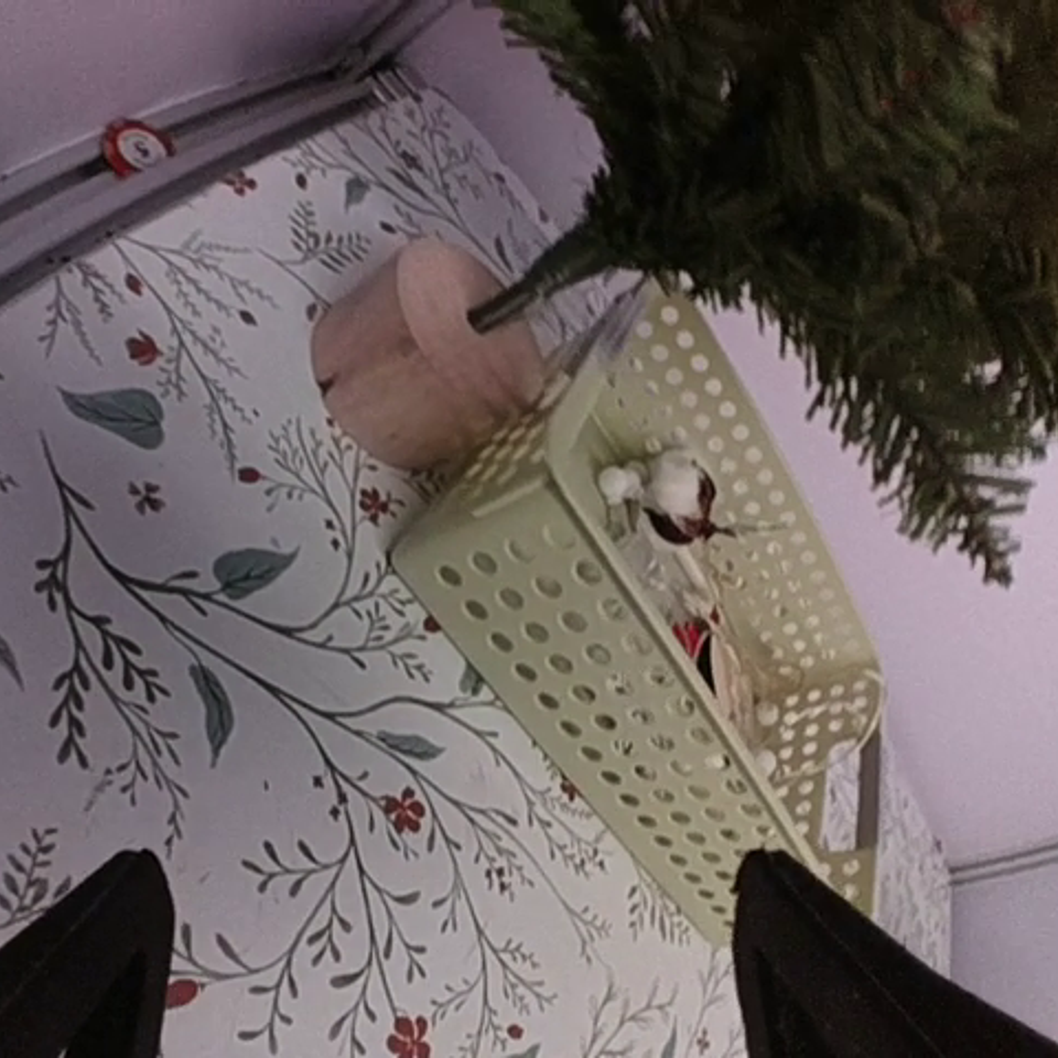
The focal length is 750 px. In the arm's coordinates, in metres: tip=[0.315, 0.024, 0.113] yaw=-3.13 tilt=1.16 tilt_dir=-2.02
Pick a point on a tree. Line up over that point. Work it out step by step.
Tree: pixel (854, 199)
Where the gripper would land: (137, 882)
Gap right in the image ≈ 0.038 m
Gap up in the image ≈ 0.121 m
Image right, in the arm's axes = (cos(yaw), sin(yaw)) = (cos(-3.13), sin(-3.13)) = (-1.000, -0.012)
Image up, in the arm's axes = (-sin(yaw), cos(yaw)) = (0.012, -1.000)
Move = gap right * image right + gap up * image up = 0.038 * (-1.000, -0.012) + 0.121 * (0.012, -1.000) = (-0.037, -0.121) m
New position = tip + move = (0.315, 0.024) + (-0.037, -0.121) = (0.278, -0.097) m
Length of the move = sqrt((-0.037)^2 + (-0.121)^2) = 0.127 m
Lined up already (within 0.02 m)? 0.127 >= 0.02, so no
